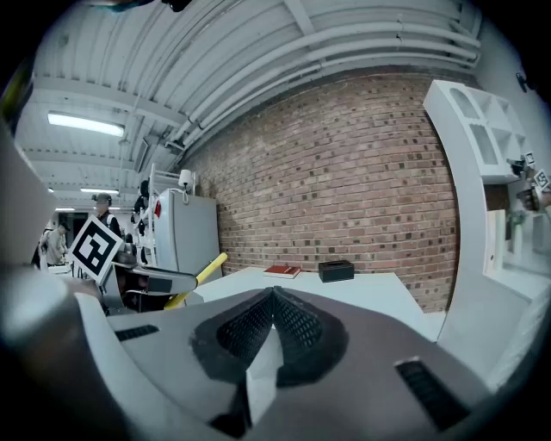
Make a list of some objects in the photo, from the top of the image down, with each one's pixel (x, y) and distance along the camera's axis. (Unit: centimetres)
white refrigerator: [186, 235]; 101.7 cm
black box: [344, 270]; 70.0 cm
red book: [281, 271]; 91.7 cm
yellow tube: [173, 303]; 15.3 cm

